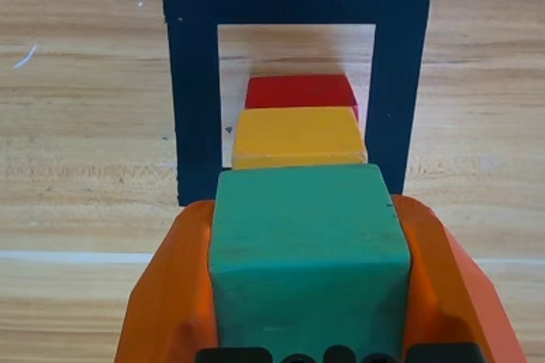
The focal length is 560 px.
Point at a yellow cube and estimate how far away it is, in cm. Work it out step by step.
Pixel: (292, 135)
Edge pixels: (235, 139), (359, 133)
Size in pixels = sqrt((359 - 235)^2 + (139 - 133)^2) = 124 px
Physical size: about 3.6 cm
Distance = focal length * physical size / size in pixels = 560 * 3.6 / 124 = 16.3 cm
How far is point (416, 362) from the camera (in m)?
0.078
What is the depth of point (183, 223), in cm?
12.5
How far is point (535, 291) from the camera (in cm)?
27.6
